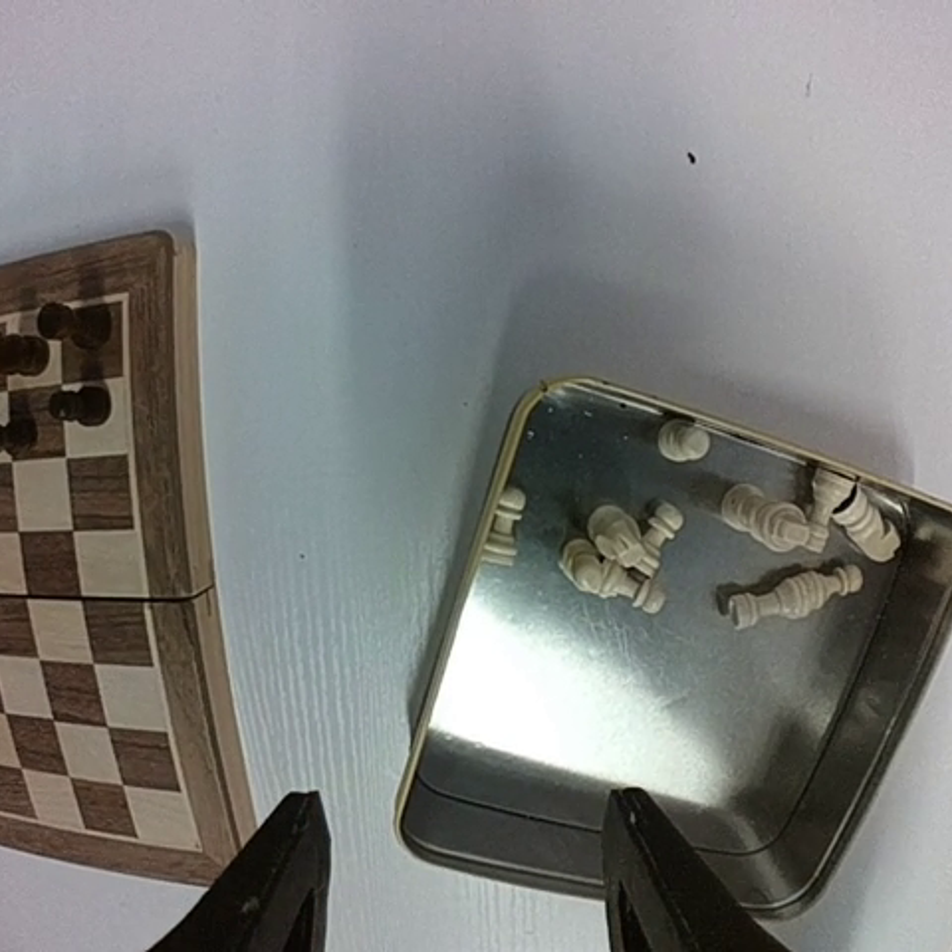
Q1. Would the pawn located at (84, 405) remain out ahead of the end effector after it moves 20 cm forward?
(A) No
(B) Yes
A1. (A)

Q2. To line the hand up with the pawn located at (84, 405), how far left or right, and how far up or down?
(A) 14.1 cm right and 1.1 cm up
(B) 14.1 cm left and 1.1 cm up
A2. (B)

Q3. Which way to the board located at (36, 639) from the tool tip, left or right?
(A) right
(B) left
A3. (B)

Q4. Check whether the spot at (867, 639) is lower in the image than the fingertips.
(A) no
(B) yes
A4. (A)

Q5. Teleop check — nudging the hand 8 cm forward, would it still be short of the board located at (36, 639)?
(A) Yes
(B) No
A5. (A)

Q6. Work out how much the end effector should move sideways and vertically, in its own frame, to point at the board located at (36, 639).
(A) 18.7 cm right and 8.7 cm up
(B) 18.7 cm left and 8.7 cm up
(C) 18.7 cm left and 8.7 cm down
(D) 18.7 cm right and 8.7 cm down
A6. (C)

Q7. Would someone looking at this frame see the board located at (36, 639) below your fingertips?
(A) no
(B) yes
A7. (A)

